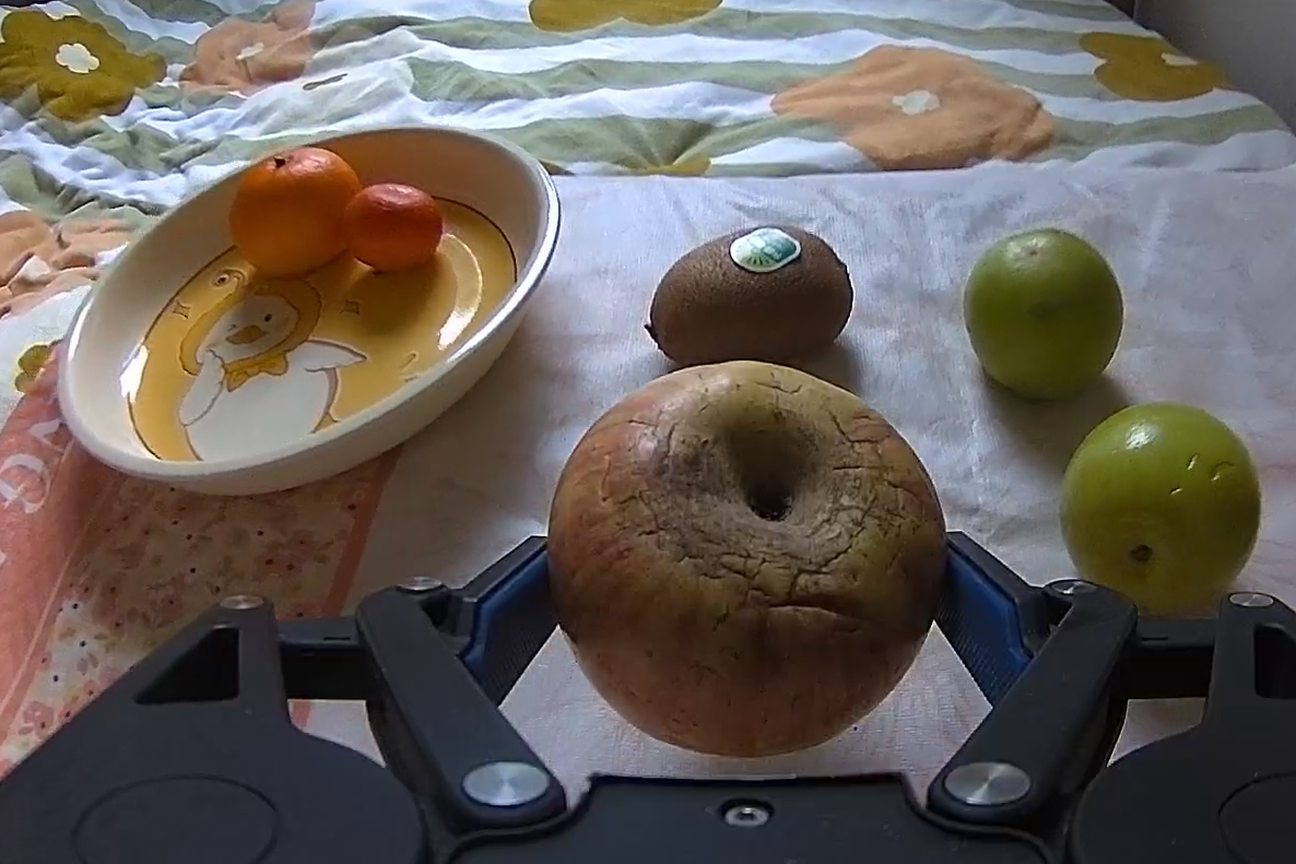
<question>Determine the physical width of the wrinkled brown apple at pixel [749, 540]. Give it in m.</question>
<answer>0.061m</answer>
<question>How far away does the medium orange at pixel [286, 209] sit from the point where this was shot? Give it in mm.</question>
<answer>268mm</answer>
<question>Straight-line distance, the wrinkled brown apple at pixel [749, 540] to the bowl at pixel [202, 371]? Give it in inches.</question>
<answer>9.6in</answer>
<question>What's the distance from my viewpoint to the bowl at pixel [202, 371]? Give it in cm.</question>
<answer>25.2cm</answer>
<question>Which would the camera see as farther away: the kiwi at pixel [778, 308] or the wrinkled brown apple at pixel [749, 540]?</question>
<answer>The kiwi</answer>
